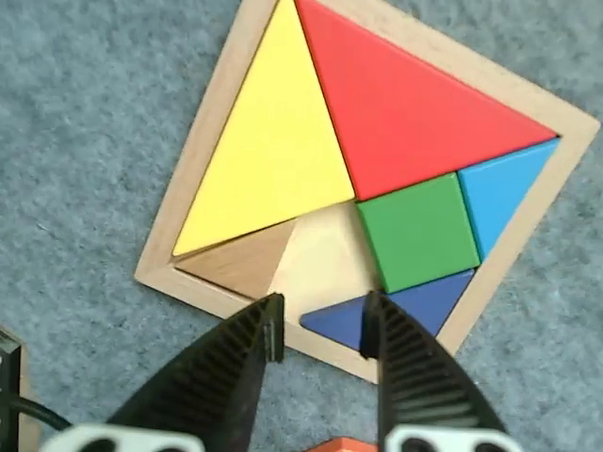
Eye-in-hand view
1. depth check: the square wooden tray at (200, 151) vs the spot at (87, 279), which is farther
the spot at (87, 279)
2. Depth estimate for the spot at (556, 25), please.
13.7 cm
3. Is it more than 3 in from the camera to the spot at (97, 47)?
yes
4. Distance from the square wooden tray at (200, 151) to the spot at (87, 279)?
7.0 cm
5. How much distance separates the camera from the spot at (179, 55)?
14.1 cm
